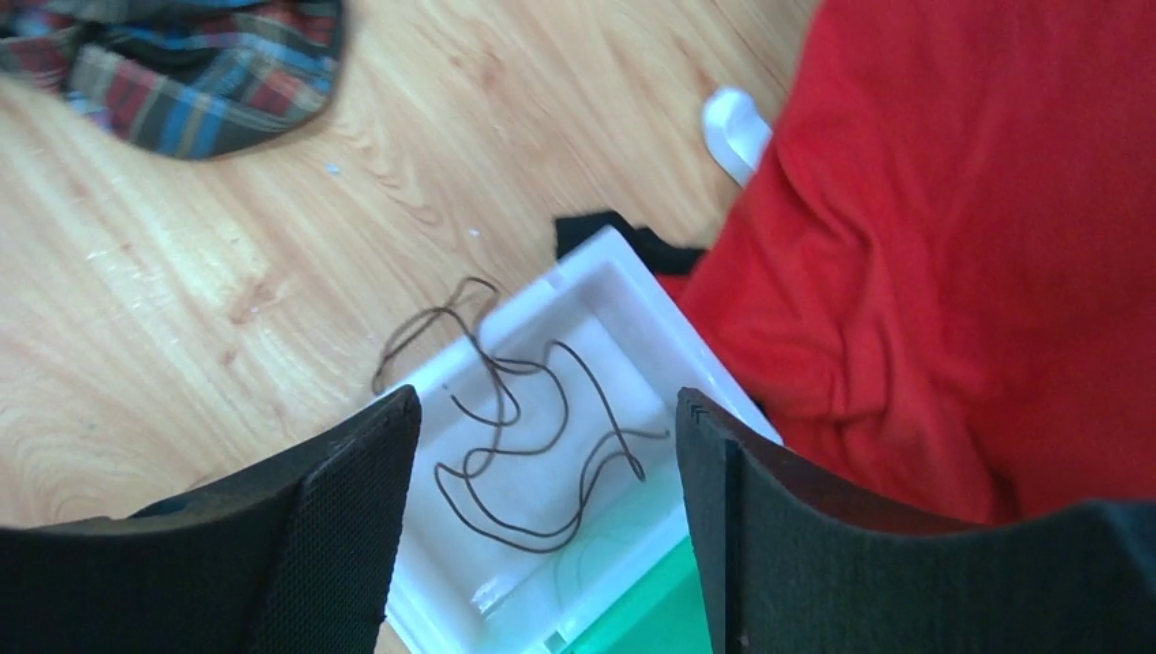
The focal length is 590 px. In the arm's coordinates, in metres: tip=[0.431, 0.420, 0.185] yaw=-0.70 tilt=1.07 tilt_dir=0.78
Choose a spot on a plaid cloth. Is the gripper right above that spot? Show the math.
Plaid cloth: pixel (198, 75)
Where the gripper would land: (512, 420)
Error right in the image ~ -0.167 m
Error up in the image ~ 0.172 m
Image right, in the arm's axes = (cos(yaw), sin(yaw)) = (cos(-0.70), sin(-0.70)) = (0.765, -0.644)
Image up, in the arm's axes = (-sin(yaw), cos(yaw)) = (0.644, 0.765)
Move = error right * image right + error up * image up = -0.167 * (0.765, -0.644) + 0.172 * (0.644, 0.765) = (-0.017, 0.239) m
New position = tip + move = (0.431, 0.420) + (-0.017, 0.239) = (0.414, 0.659) m
Distance to move = sqrt((-0.017)**2 + 0.239**2) = 0.240 m
Lined up (within 0.02 m)? 0.240 >= 0.02, so no
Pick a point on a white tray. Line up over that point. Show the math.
White tray: pixel (483, 598)
Where the gripper would land: (512, 420)
Error right in the image ~ -0.013 m
Error up in the image ~ -0.089 m
Image right, in the arm's axes = (cos(yaw), sin(yaw)) = (cos(-0.70), sin(-0.70)) = (0.765, -0.644)
Image up, in the arm's axes = (-sin(yaw), cos(yaw)) = (0.644, 0.765)
Move = error right * image right + error up * image up = -0.013 * (0.765, -0.644) + (-0.089) * (0.644, 0.765) = (-0.067, -0.060) m
New position = tip + move = (0.431, 0.420) + (-0.067, -0.060) = (0.364, 0.360) m
Distance to move = sqrt((-0.067)**2 + (-0.060)**2) = 0.090 m
Lined up before the move (within 0.02 m)? 0.090 >= 0.02, so no
